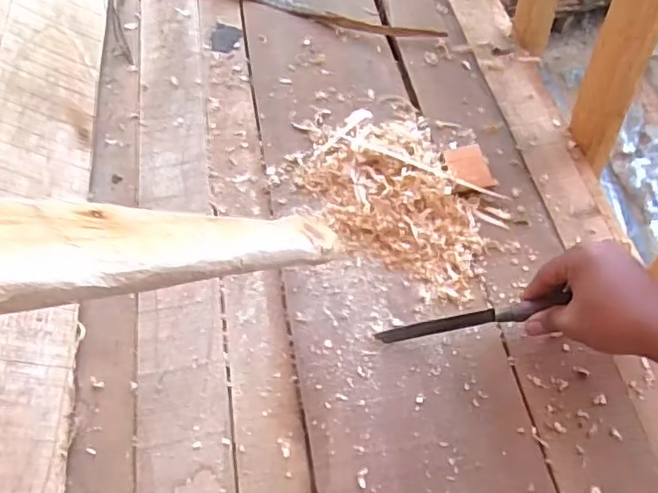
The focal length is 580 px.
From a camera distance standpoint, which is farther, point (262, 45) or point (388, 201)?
point (262, 45)

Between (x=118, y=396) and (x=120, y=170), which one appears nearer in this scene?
(x=118, y=396)

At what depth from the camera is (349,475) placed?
489mm

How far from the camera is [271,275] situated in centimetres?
61.2

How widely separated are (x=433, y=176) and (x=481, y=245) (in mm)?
90

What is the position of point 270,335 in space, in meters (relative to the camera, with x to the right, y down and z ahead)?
(-0.058, 0.088, 0.575)

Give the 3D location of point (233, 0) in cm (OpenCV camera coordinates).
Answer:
(-14.2, -36.4, 87.3)

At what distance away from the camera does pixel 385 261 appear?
0.601 meters

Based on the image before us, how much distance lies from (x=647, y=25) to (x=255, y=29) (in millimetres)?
500

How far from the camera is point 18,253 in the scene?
6.62 inches

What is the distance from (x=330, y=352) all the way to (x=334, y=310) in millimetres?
45

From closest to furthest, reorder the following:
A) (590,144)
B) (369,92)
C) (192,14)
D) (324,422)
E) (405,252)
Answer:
(324,422), (405,252), (590,144), (369,92), (192,14)

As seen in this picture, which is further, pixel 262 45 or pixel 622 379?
pixel 262 45

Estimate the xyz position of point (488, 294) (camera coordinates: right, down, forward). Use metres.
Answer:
(0.159, 0.049, 0.582)

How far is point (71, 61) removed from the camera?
0.761m

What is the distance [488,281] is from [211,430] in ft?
1.004

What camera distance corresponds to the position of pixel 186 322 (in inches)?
23.03

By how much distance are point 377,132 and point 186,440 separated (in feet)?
1.312

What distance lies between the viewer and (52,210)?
8.05 inches

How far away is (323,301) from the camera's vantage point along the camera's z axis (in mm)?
584

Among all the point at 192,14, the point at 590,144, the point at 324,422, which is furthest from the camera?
the point at 192,14

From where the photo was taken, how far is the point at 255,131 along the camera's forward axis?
0.721m

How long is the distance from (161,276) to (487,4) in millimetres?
760
